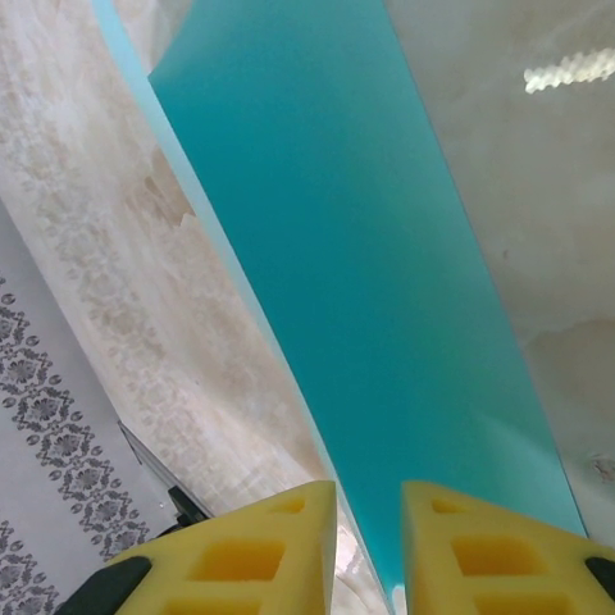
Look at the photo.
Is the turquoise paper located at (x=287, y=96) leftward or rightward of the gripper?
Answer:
left
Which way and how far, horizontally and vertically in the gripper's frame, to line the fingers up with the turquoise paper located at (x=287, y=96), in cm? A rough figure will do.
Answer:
2 cm left, 7 cm up
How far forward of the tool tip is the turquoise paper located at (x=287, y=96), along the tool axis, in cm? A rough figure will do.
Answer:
approximately 4 cm
